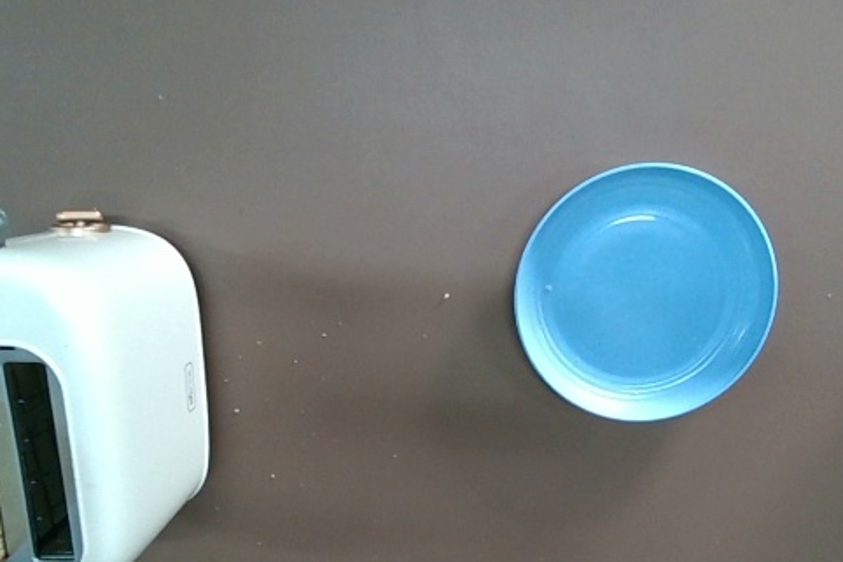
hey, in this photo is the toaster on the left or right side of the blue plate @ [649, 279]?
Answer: left
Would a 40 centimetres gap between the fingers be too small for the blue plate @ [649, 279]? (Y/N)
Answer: N.
